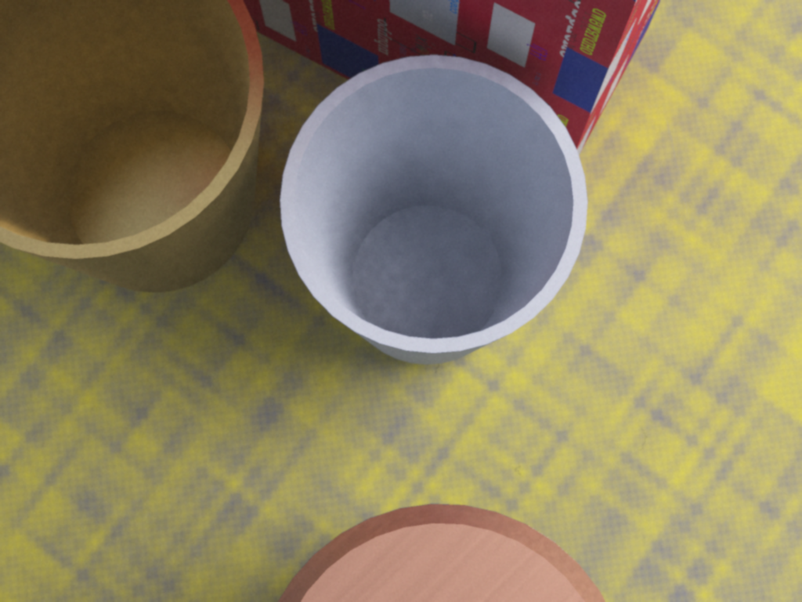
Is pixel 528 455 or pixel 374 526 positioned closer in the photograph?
pixel 374 526

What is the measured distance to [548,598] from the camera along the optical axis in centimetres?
27.9

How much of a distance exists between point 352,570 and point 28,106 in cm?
16.1

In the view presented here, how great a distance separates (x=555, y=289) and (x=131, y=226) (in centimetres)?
14.2

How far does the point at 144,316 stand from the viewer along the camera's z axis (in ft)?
1.32

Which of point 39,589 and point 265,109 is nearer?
point 39,589

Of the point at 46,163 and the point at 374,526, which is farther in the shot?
the point at 46,163

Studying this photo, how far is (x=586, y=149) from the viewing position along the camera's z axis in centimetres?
41.1

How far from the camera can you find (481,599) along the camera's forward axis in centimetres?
27.9

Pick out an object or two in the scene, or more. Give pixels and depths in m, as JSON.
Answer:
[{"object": "cup", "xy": [433, 206], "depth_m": 0.404}]

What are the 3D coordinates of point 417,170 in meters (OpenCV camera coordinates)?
(0.004, -0.034, 0.380)

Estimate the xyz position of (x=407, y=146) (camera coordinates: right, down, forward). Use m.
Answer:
(0.002, -0.039, 0.364)

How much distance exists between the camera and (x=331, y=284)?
346mm

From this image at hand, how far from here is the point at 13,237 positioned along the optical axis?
1.008ft

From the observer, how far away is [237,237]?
0.39 m

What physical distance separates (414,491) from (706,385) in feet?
0.28

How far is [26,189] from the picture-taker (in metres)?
0.37

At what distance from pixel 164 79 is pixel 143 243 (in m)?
0.10
